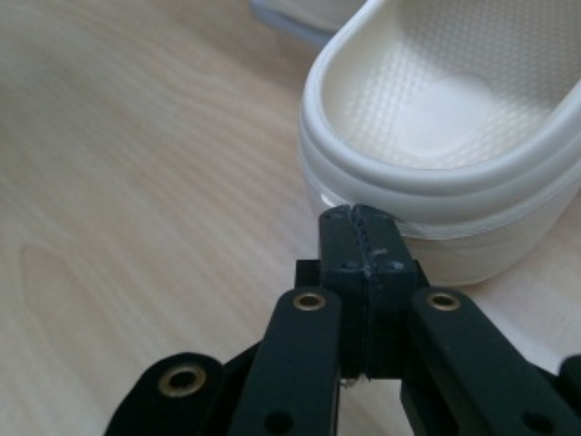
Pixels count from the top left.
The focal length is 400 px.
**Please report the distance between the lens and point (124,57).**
10.0 inches

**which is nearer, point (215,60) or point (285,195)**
point (285,195)

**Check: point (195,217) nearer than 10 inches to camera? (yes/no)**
yes

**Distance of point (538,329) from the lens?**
5.0 inches

